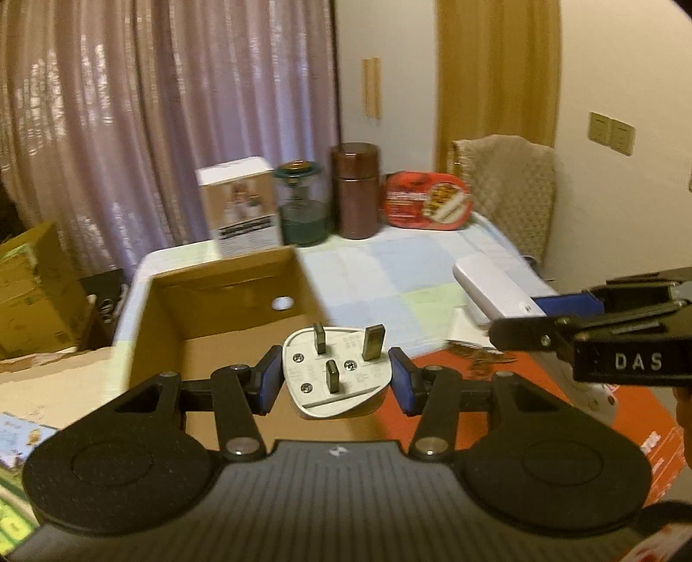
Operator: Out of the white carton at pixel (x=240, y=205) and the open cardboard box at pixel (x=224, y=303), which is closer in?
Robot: Closer: the open cardboard box
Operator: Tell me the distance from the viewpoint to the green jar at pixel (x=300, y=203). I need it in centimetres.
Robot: It's roughly 62.9 centimetres from the lens.
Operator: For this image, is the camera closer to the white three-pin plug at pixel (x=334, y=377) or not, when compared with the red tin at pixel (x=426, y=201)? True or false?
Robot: True
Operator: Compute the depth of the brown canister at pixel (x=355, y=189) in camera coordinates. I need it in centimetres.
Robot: About 64.5 centimetres from the camera.
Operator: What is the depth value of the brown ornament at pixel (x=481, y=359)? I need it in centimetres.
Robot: I'd estimate 40.4 centimetres.
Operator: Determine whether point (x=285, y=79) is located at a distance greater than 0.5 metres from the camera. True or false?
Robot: True
